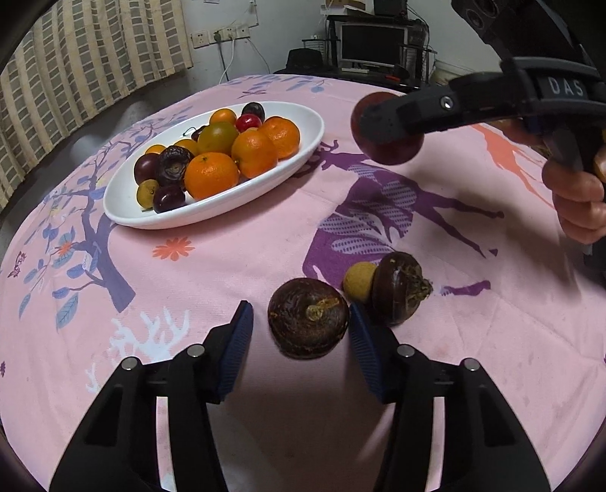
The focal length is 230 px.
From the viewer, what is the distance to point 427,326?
4.48 inches

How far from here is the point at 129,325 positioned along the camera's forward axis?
124mm

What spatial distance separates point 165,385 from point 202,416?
0.026 meters

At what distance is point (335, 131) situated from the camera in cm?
26.6

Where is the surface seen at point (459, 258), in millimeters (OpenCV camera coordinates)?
(115, 7, 139)

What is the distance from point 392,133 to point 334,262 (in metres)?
0.086

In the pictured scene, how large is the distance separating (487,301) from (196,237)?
0.709 ft

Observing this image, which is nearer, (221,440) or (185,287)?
(221,440)

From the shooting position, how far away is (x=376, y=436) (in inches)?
3.17

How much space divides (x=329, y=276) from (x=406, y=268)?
0.050 meters

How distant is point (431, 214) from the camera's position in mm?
166

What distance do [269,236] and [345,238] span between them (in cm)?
5.2

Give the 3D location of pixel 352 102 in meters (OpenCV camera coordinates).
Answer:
(0.087, -0.246, 0.329)

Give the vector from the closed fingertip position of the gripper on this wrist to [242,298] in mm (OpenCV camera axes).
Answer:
(-33, -6, 2)

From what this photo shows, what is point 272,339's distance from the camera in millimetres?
118

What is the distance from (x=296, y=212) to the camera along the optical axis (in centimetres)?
17.5

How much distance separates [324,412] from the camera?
9.2 centimetres

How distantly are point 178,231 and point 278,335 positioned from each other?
0.124m

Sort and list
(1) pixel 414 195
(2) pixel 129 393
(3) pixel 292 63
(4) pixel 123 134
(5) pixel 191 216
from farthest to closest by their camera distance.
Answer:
1. (3) pixel 292 63
2. (4) pixel 123 134
3. (1) pixel 414 195
4. (5) pixel 191 216
5. (2) pixel 129 393

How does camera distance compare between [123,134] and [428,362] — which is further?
[123,134]

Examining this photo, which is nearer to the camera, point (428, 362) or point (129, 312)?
point (428, 362)

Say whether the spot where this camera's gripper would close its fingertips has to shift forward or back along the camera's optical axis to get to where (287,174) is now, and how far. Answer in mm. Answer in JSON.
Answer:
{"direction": "forward", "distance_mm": 39}

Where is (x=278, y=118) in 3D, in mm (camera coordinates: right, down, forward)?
(-21, -129, 204)

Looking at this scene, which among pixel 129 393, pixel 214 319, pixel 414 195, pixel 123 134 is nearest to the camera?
pixel 129 393

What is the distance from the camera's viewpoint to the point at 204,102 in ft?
1.424

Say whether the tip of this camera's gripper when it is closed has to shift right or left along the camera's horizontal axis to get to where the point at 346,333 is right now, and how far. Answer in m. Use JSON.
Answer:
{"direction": "right", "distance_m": 0.025}

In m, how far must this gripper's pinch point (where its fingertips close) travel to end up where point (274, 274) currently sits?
0.027
